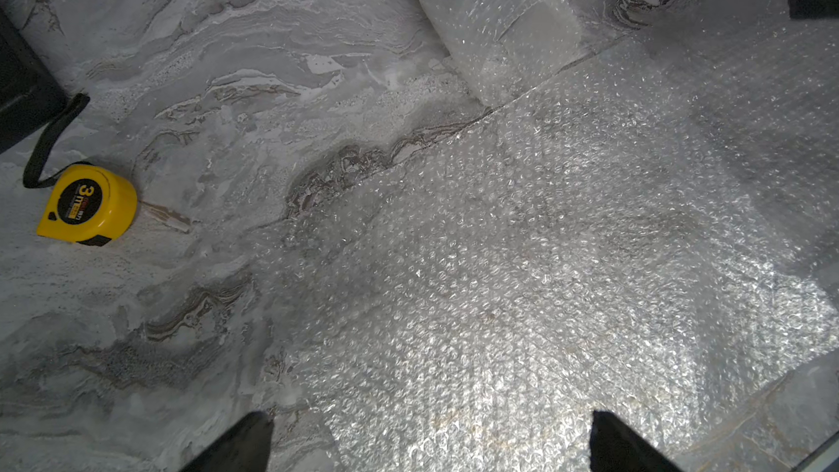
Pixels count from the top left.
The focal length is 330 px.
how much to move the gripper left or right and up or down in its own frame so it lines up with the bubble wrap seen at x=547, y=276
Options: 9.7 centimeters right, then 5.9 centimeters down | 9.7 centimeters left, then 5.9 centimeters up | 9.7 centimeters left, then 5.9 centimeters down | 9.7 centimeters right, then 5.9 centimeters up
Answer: 9.7 centimeters right, then 5.9 centimeters down
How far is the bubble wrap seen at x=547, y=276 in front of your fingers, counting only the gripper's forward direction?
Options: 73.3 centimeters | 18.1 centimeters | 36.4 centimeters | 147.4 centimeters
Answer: 18.1 centimeters
